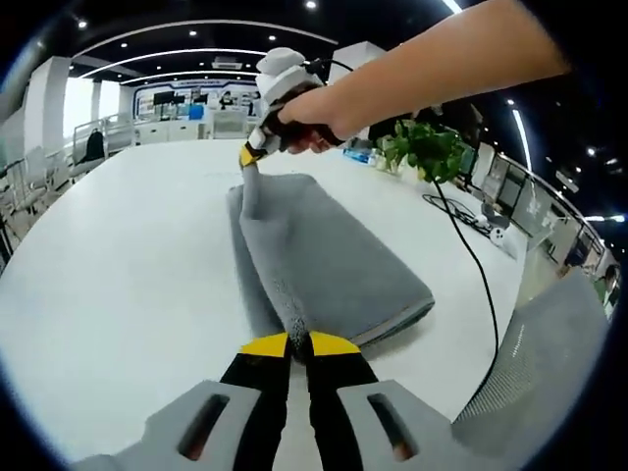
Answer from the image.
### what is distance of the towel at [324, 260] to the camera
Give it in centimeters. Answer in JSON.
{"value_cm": 21.1}

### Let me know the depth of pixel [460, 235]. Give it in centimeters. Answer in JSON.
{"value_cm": 44.5}

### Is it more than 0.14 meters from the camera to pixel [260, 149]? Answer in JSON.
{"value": true}

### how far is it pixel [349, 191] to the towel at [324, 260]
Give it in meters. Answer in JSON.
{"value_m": 0.342}

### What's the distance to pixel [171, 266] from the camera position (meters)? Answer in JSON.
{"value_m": 0.190}

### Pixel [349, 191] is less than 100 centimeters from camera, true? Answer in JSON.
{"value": true}

